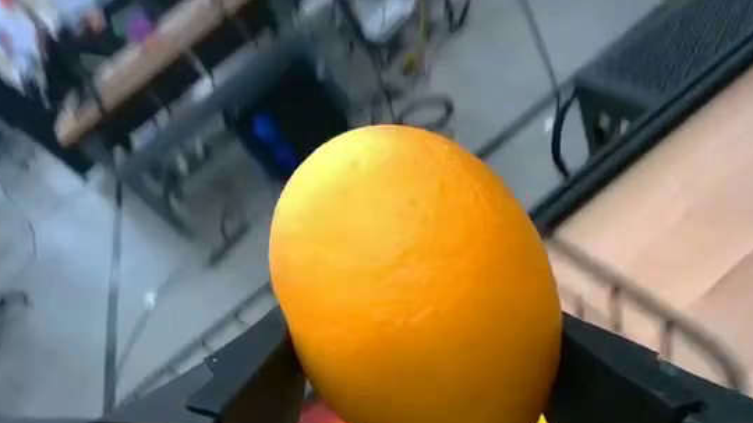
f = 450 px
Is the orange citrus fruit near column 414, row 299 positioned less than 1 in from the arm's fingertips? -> Nope
